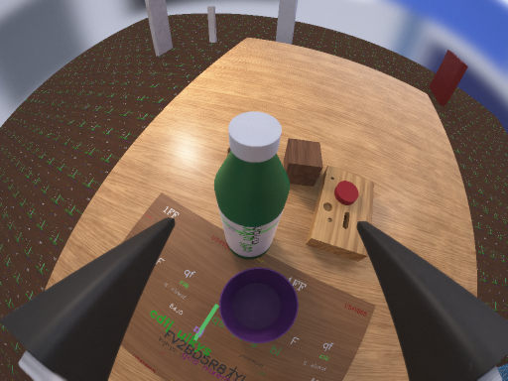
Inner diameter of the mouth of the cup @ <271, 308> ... 72 mm
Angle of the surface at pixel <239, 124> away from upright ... 90 deg
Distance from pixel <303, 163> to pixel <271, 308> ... 187 mm
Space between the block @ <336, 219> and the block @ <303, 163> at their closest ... 10 mm
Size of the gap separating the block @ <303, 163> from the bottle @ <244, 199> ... 71 mm
